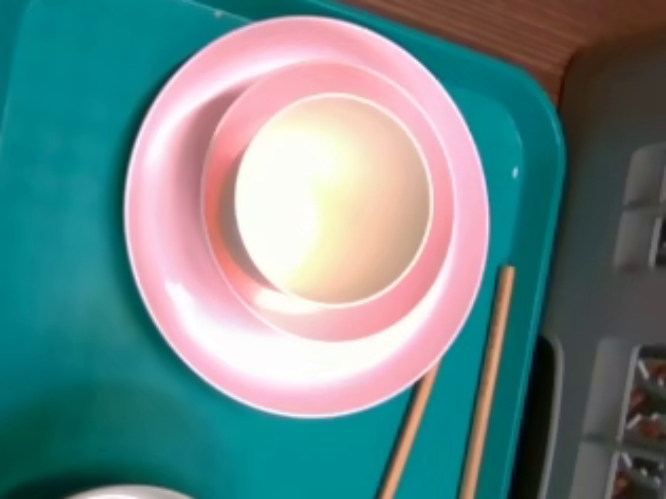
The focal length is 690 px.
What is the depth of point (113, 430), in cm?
31.9
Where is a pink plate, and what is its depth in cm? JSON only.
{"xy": [301, 377], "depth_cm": 33.5}
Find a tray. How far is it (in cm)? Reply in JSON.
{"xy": [98, 413], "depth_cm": 31.7}
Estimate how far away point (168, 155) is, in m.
0.312
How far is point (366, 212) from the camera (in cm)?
26.6
